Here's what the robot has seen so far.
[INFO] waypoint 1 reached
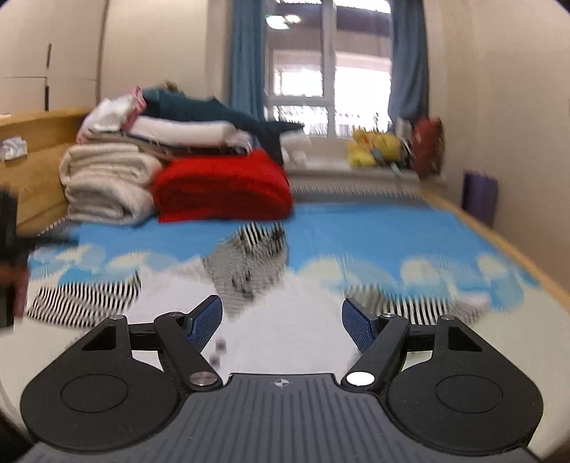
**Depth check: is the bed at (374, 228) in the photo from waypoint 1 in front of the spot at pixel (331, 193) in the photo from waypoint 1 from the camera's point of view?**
Yep.

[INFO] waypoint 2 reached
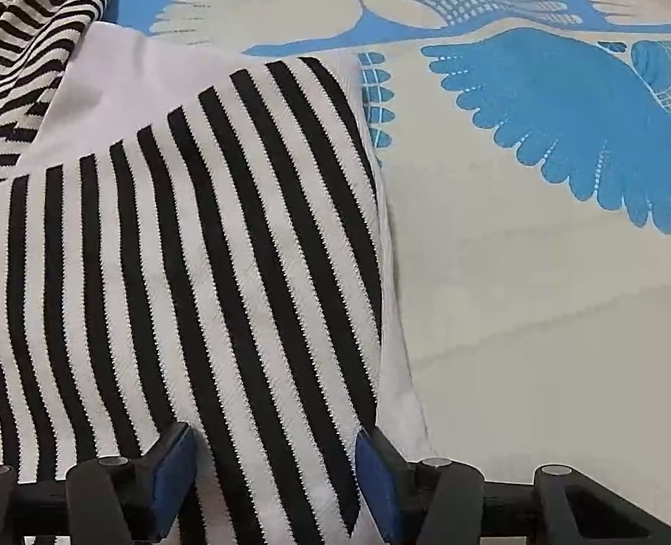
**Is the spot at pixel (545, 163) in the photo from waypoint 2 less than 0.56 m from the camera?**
Yep.

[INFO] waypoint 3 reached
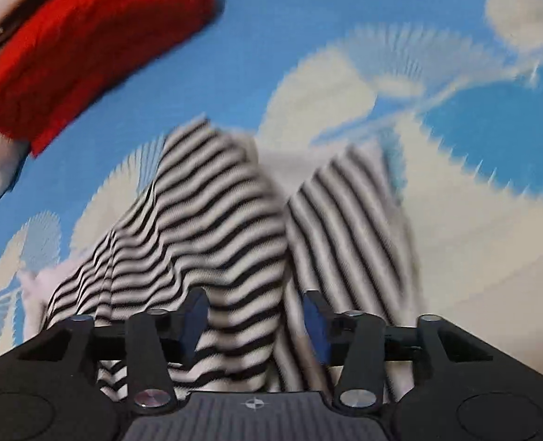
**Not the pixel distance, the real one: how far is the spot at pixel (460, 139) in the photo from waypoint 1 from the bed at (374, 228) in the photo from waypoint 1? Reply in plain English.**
It comes to 0.987 m.

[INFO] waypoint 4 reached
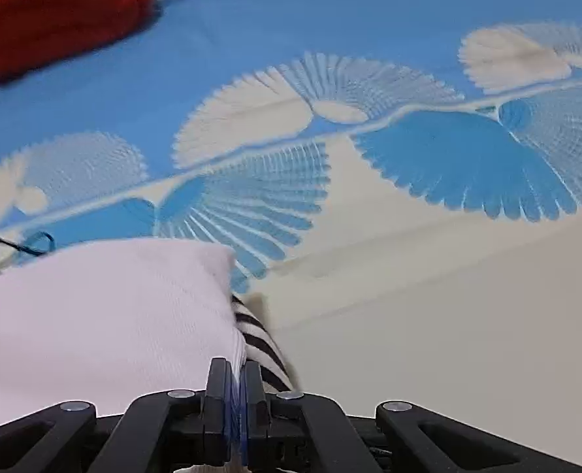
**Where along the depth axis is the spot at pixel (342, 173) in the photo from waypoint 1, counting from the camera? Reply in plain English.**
About 1.492 m.

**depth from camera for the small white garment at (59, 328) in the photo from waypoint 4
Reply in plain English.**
0.173 m, roughly.

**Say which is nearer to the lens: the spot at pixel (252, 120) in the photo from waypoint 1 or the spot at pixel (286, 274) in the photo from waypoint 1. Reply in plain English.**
The spot at pixel (286, 274) in the photo from waypoint 1 is closer to the camera.

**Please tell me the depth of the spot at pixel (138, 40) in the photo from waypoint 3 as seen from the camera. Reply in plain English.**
0.613 m, roughly.

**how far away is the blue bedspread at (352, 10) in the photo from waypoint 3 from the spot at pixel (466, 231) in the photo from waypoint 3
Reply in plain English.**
That's roughly 0.364 m.

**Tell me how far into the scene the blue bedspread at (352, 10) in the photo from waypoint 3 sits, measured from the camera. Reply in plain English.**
It's 0.419 m away.

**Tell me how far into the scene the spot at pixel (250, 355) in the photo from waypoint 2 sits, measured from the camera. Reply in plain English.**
That's 0.182 m.

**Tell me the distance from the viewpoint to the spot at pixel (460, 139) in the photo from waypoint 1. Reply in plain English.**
Its depth is about 1.295 m.

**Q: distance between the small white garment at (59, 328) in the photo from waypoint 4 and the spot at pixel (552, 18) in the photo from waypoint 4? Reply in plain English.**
Around 0.648 m.

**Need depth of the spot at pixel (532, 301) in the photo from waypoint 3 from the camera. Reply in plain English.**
Roughly 0.171 m from the viewpoint.

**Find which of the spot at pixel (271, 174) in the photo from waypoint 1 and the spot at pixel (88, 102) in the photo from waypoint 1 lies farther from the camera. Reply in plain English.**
The spot at pixel (88, 102) in the photo from waypoint 1, I'd say.

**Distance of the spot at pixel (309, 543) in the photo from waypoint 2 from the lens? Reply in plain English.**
The camera is 0.150 m from the spot at pixel (309, 543) in the photo from waypoint 2.

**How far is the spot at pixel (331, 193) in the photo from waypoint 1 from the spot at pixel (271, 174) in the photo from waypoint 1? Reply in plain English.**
It's about 0.512 m.

